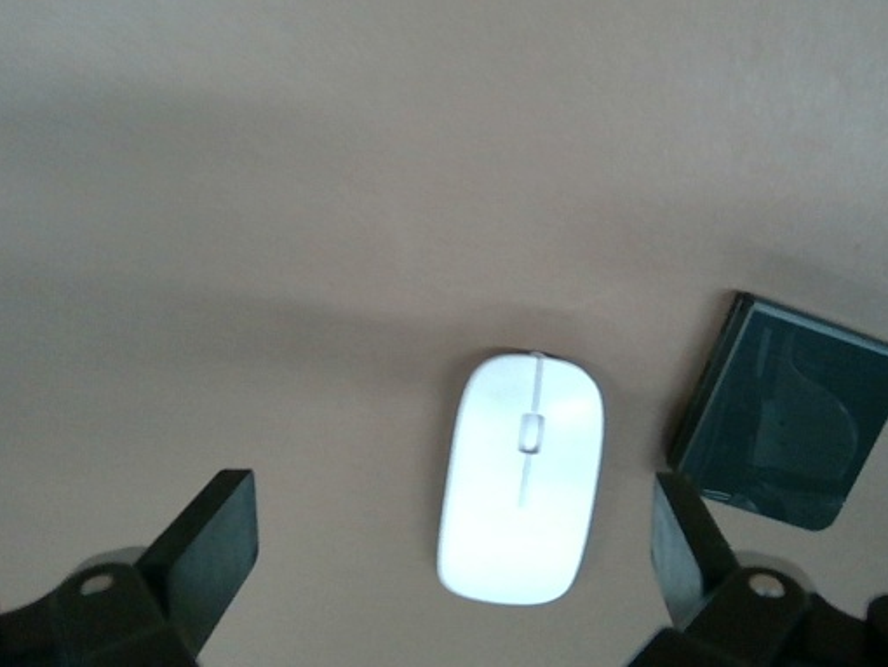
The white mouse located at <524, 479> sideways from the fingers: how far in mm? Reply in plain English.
Looks like 21 mm to the right.
